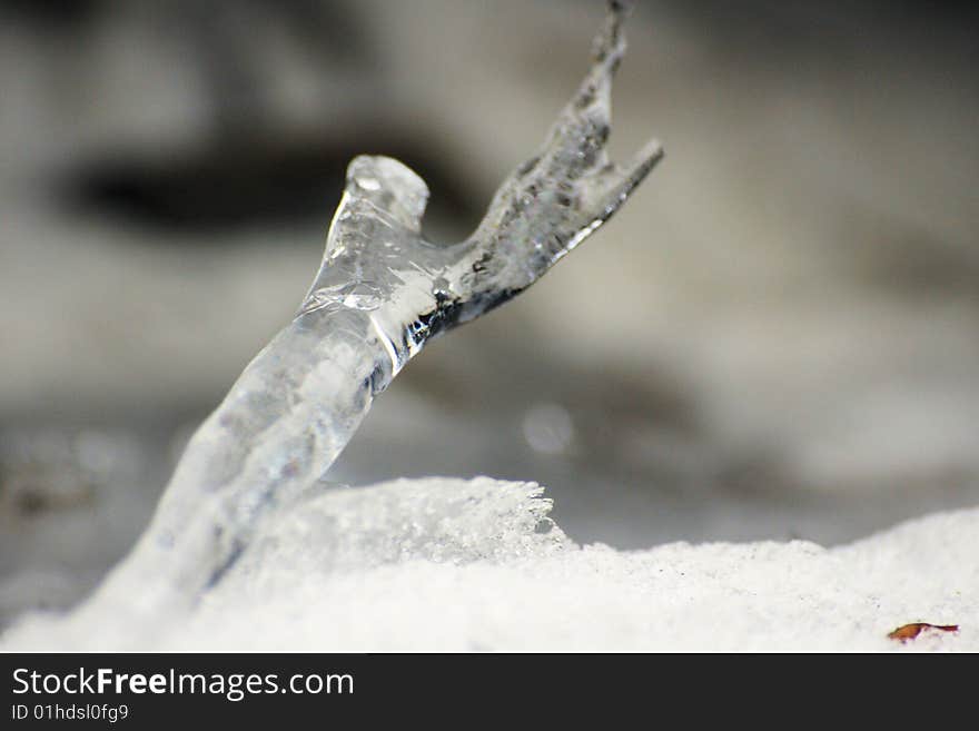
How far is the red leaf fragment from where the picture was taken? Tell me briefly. Maybe 212 mm.
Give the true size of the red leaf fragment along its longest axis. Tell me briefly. About 11 mm.
